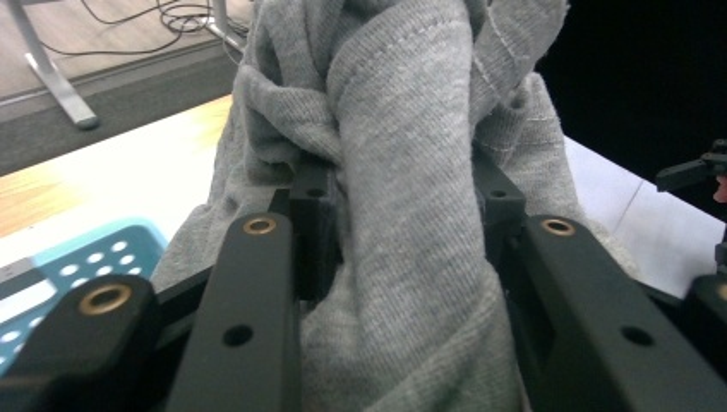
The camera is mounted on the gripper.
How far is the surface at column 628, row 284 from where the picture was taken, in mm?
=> In this image, the depth of the surface at column 628, row 284 is roughly 64 mm.
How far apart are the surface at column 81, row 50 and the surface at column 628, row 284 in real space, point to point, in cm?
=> Measured in 3D, the distance from the surface at column 81, row 50 to the surface at column 628, row 284 is 202.5 cm.
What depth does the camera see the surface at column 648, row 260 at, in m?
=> The camera is separated from the surface at column 648, row 260 by 0.421 m.
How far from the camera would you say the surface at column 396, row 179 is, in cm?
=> The camera is separated from the surface at column 396, row 179 by 7.9 cm.
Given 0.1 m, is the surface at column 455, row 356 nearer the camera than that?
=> Yes.
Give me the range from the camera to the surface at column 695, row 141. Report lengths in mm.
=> From where the picture was taken, the surface at column 695, row 141 is about 596 mm away.
